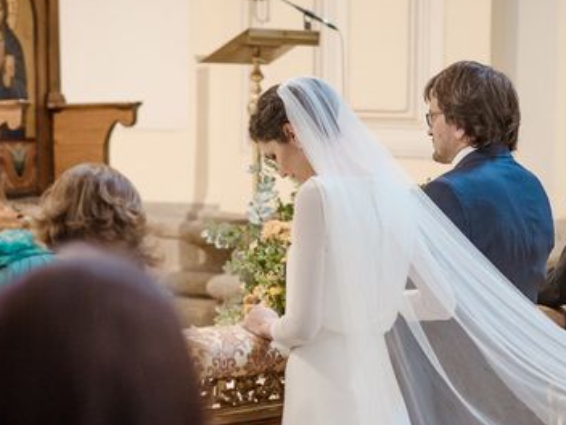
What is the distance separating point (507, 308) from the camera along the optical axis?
400 centimetres

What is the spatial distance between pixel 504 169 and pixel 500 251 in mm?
193

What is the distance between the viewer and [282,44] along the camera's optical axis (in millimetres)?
8518

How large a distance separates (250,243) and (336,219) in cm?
105

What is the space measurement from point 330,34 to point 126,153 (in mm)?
1511

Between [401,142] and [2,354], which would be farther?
[401,142]

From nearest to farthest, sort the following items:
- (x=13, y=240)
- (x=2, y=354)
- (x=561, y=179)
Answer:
(x=2, y=354) < (x=13, y=240) < (x=561, y=179)

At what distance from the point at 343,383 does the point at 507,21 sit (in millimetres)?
5481

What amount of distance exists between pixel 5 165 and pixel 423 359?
515cm

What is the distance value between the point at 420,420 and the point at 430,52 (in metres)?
5.43

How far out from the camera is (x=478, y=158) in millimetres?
4195

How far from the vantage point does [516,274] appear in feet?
13.8

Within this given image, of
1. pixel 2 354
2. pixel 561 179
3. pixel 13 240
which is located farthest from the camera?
pixel 561 179

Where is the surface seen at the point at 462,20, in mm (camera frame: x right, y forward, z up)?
(919, 9136, 986)

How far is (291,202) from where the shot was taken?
516cm

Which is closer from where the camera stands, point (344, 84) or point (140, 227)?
point (140, 227)

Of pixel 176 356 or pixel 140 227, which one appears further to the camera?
pixel 140 227

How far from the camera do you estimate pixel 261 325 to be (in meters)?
4.26

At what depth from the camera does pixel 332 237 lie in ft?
12.7

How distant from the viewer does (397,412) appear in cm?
395

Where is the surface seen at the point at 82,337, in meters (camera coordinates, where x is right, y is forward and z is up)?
(-0.15, 1.33, -0.09)

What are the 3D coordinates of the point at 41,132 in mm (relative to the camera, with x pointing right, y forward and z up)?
(-1216, 9049, 400)

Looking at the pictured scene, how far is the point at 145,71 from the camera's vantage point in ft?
33.8
